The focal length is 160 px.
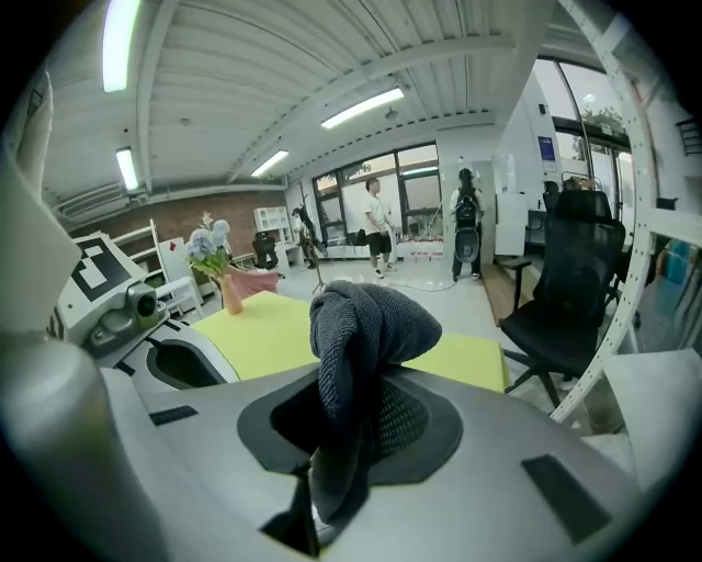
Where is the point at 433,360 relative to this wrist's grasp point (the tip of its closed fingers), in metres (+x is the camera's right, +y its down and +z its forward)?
(0.137, 0.076, 0.131)

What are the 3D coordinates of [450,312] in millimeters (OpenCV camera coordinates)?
(1041, 339, 1617)

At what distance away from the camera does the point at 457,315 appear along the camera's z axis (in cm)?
153.7

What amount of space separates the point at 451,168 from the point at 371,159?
77.31 inches

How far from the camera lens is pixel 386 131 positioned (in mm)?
2765

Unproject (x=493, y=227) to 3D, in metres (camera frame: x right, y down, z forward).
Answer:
(2.317, -0.875, 2.204)

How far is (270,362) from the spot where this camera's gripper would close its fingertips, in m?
0.26

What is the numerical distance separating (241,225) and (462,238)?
5.01 metres

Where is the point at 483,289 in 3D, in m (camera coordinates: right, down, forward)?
(1.713, 0.113, 1.863)

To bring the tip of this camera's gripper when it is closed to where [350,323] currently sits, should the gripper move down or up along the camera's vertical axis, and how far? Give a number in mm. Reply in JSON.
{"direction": "up", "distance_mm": 33}

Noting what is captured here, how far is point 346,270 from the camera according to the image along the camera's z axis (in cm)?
371.2

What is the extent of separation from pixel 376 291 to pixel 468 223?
2468 mm

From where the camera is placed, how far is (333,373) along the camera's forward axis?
0.222ft

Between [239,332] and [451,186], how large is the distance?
3.24 meters

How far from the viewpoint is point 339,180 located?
4068 millimetres

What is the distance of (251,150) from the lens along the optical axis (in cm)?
244.1

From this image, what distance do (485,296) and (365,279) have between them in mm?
1876

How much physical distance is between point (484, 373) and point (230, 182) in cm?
527.0

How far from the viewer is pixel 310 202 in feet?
15.50

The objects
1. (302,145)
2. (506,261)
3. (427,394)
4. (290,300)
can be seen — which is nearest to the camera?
(427,394)

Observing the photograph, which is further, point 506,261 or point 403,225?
point 403,225

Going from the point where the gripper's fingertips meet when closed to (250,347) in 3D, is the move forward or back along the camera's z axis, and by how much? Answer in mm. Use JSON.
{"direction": "forward", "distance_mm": 227}

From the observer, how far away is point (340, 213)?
4.46m

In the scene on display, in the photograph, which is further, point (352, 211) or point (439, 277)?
point (352, 211)

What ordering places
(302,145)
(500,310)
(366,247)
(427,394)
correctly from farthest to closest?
(366,247) > (302,145) > (500,310) > (427,394)

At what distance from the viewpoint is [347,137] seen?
2928 millimetres

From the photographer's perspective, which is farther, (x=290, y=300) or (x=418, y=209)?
(x=418, y=209)
